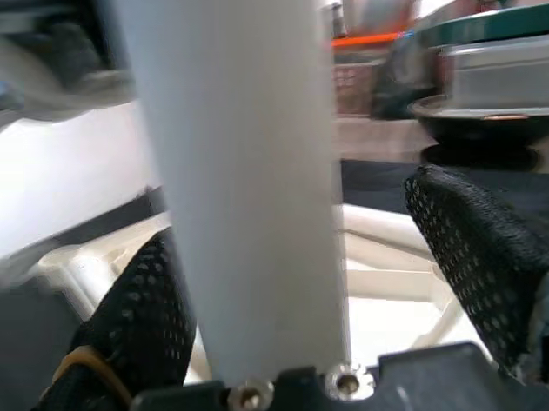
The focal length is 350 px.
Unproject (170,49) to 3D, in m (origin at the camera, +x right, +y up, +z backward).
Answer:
(-0.018, 0.027, -0.060)

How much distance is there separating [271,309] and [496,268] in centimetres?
4.3

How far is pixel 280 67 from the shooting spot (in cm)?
6.0

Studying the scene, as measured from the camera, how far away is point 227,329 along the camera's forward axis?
0.230ft

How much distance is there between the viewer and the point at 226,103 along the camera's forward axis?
0.061 metres

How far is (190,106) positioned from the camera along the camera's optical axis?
0.202 ft

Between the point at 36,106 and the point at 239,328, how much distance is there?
0.135 metres

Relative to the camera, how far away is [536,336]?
62 millimetres

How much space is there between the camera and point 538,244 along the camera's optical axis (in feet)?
0.203

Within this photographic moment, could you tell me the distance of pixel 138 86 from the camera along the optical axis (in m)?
0.065

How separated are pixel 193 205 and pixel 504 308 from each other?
6.1cm

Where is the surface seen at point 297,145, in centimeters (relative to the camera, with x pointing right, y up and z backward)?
(0.4, 1.1, -6.5)

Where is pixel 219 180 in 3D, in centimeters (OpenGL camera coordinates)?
(-1.0, 0.5, -6.5)

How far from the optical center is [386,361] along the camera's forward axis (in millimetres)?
57

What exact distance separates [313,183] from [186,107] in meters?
0.027

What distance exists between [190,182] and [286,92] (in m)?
0.024

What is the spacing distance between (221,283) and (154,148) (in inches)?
1.15

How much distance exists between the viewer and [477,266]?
0.071m
